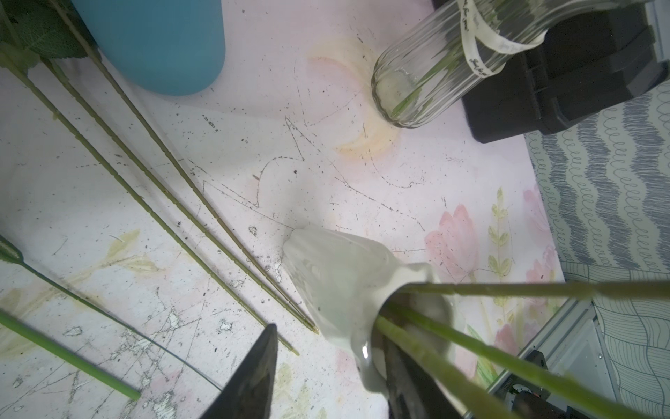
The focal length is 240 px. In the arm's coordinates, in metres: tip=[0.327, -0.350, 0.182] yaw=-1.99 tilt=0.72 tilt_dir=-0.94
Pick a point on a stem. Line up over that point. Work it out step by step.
Stem: pixel (52, 348)
Going straight down, the gripper lands at: (267, 276)
Gap right in the picture: about -0.159 m
Gap up in the picture: about -0.040 m
Picture right, in the arm's axes = (cos(yaw), sin(yaw)) = (cos(-1.99), sin(-1.99)) = (-0.407, -0.913)
Picture up, in the arm's axes = (-sin(yaw), cos(yaw)) = (0.913, -0.407)
Move = gap right * picture right + gap up * picture up = -0.159 * (-0.407, -0.913) + (-0.040) * (0.913, -0.407) = (0.028, 0.161) m
Goal = tip + move = (0.327, -0.350) + (0.028, 0.161) = (0.355, -0.189) m
Length of the move = sqrt(0.028^2 + 0.161^2) = 0.163 m
Already lined up (within 0.02 m)? 0.163 >= 0.02, so no
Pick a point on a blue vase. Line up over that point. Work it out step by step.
Blue vase: pixel (161, 41)
Going straight down, the gripper lands at: (267, 276)
Gap right in the picture: about -0.089 m
Gap up in the picture: about 0.162 m
Picture right, in the arm's axes = (cos(yaw), sin(yaw)) = (cos(-1.99), sin(-1.99)) = (-0.407, -0.913)
Picture up, in the arm's axes = (-sin(yaw), cos(yaw)) = (0.913, -0.407)
Move = gap right * picture right + gap up * picture up = -0.089 * (-0.407, -0.913) + 0.162 * (0.913, -0.407) = (0.184, 0.015) m
Goal = tip + move = (0.327, -0.350) + (0.184, 0.015) = (0.511, -0.335) m
Length of the move = sqrt(0.184^2 + 0.015^2) = 0.185 m
Already lined up (within 0.02 m)? 0.185 >= 0.02, so no
